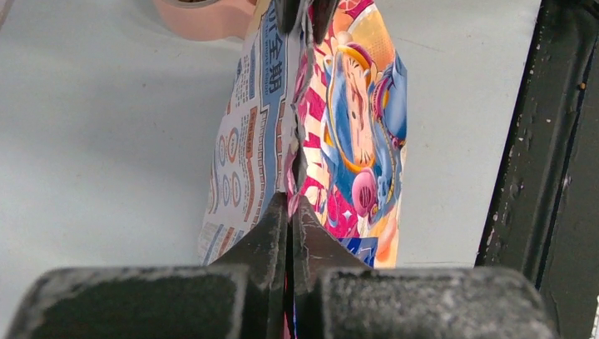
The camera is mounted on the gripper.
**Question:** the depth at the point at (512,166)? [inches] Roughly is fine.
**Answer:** 16 in

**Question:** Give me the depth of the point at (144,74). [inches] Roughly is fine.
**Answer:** 19 in

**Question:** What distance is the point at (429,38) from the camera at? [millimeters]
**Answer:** 441 mm

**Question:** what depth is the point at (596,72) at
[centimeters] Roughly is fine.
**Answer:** 41 cm

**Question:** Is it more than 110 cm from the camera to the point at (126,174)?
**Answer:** no

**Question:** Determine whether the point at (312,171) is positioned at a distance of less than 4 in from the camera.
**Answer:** no

